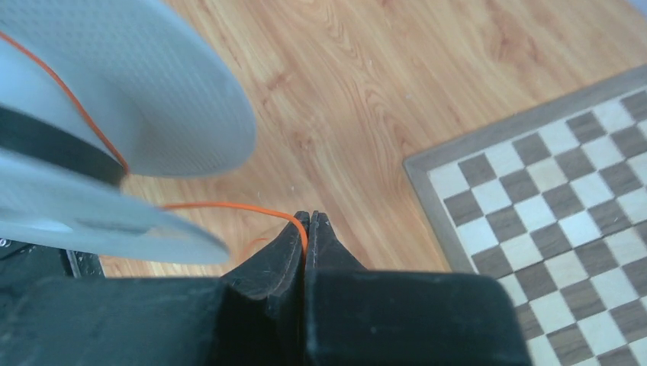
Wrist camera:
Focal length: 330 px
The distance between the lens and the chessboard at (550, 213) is 32 cm.
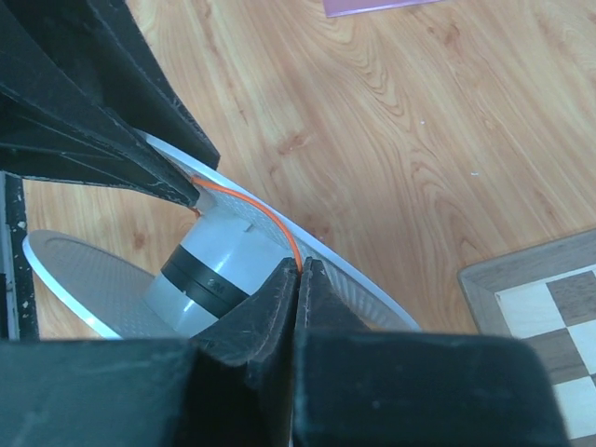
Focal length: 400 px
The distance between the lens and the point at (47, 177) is 17 cm.
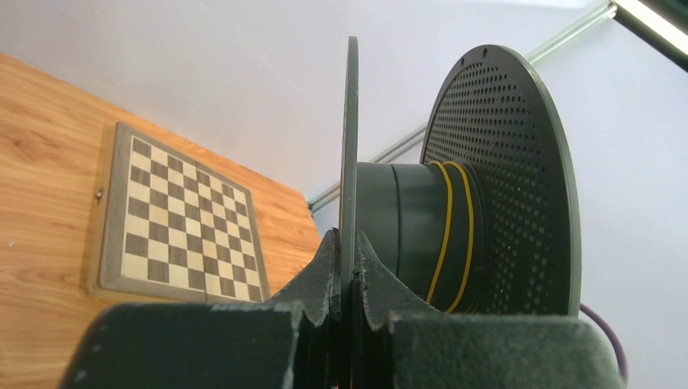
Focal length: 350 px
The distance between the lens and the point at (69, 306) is 37 cm.
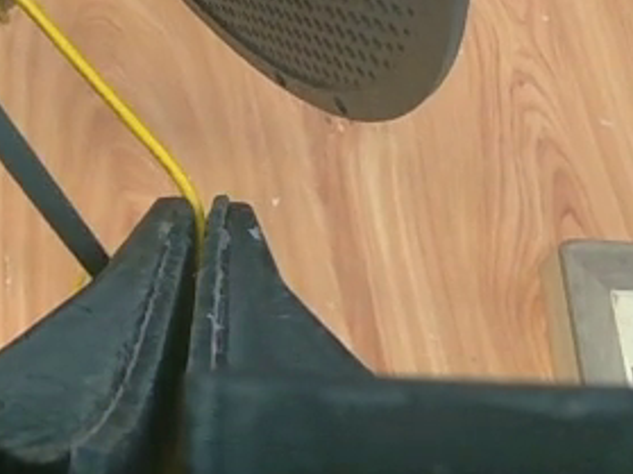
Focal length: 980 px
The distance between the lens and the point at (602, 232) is 47 cm.
